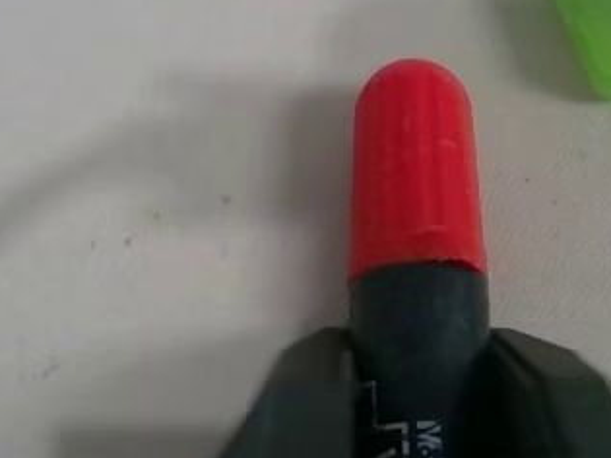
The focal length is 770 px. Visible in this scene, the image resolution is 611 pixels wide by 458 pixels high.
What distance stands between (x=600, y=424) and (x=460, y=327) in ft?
0.077

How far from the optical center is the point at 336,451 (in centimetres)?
7.0

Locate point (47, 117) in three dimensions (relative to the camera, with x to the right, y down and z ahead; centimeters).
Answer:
(-4.2, -1.8, 13.0)

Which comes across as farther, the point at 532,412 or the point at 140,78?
the point at 140,78

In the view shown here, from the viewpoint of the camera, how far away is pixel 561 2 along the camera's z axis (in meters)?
0.123

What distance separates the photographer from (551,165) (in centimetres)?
11.8

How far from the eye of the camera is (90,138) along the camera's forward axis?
0.419ft

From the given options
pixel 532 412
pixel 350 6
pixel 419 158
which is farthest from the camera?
pixel 350 6

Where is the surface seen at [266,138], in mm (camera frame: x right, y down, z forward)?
(-6, -14, 125)

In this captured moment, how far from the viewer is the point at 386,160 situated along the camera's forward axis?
103 mm

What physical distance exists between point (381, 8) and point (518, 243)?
0.049 metres

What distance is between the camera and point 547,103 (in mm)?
122

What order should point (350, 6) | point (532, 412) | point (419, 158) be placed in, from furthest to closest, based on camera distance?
1. point (350, 6)
2. point (419, 158)
3. point (532, 412)

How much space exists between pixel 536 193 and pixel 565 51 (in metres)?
0.027

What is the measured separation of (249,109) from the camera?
0.127m

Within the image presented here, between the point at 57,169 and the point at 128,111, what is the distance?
1.5 centimetres

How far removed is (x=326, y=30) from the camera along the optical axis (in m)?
0.133

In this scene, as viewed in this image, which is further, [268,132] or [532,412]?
[268,132]

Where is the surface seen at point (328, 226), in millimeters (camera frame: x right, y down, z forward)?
(4, 0, 118)

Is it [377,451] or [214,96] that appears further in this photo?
[214,96]

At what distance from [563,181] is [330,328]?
1.78 inches

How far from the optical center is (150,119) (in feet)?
0.421
